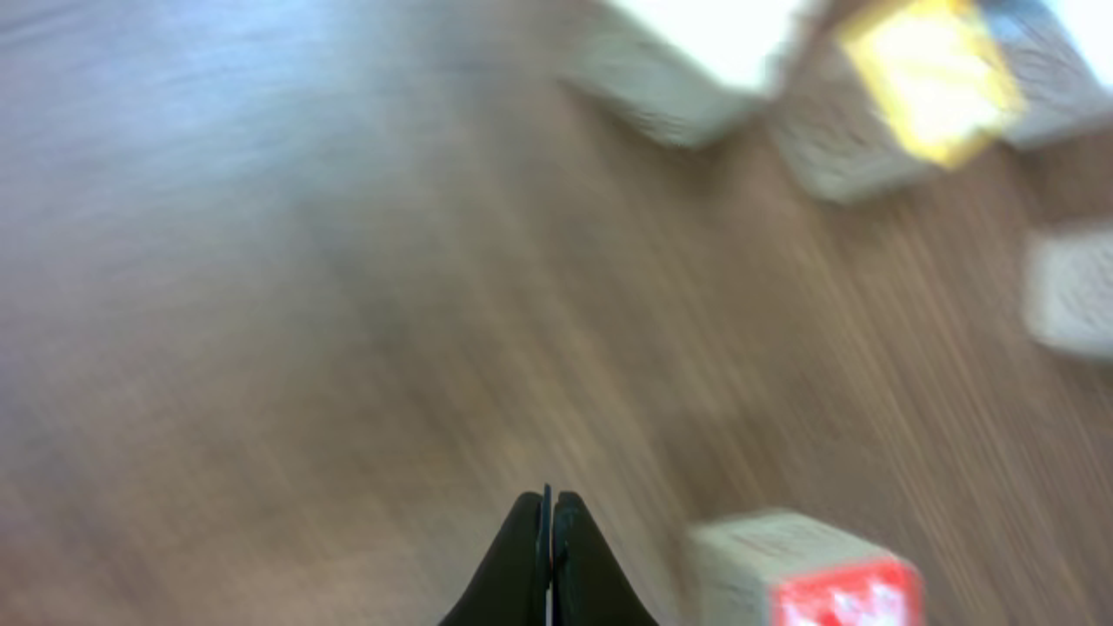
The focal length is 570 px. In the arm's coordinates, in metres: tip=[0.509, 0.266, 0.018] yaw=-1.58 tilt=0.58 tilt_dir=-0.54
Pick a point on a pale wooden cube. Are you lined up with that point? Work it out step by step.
Pale wooden cube: pixel (1072, 253)
Where the gripper would land: (514, 485)
Error right in the image ≈ 0.148 m
Error up in the image ≈ 0.055 m
Image right, in the arm's axes = (cos(yaw), sin(yaw)) = (cos(-1.58), sin(-1.58)) = (-0.009, -1.000)
Image up, in the arm's axes = (-sin(yaw), cos(yaw)) = (1.000, -0.009)
Move = error right · image right + error up · image up = 0.148 · (-0.009, -1.000) + 0.055 · (1.000, -0.009) = (0.054, -0.148) m
New position = tip + move = (0.509, 0.266) + (0.054, -0.148) = (0.563, 0.118) m
Distance to move = √(0.054² + (-0.148)²) = 0.158 m
Lined up (within 0.02 m)? 0.158 ≥ 0.02, so no
